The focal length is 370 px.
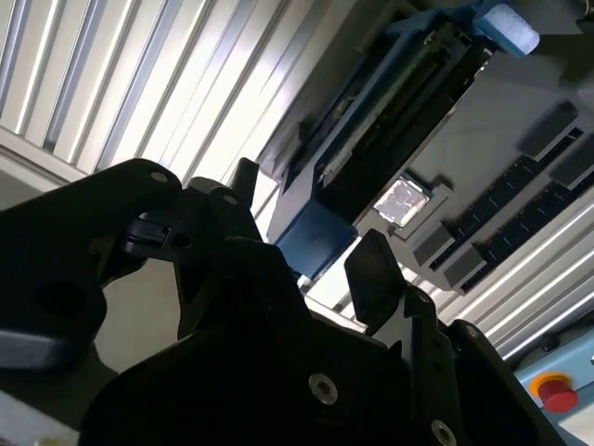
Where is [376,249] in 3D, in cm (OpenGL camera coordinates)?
(3.1, -1.0, -14.1)

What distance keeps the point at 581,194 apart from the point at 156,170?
0.907 ft

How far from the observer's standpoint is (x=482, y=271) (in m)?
0.286

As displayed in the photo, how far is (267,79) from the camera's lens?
0.250m

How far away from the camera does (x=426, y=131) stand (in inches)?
4.50

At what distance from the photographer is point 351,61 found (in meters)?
0.242

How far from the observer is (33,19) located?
9.36 inches

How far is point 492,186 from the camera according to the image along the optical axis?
0.274 m

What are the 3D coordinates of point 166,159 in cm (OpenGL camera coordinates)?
(-9.9, 4.8, -28.0)

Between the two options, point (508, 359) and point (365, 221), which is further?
point (508, 359)

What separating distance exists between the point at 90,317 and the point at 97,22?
0.813 ft

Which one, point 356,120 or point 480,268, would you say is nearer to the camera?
point 356,120

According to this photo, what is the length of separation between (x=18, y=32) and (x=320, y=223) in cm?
25.9

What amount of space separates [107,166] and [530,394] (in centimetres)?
42.9

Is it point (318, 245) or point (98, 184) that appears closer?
point (98, 184)

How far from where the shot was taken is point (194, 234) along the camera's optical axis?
104 mm

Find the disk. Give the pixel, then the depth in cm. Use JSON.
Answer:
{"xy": [386, 106], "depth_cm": 11.5}

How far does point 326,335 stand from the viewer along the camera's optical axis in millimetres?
79
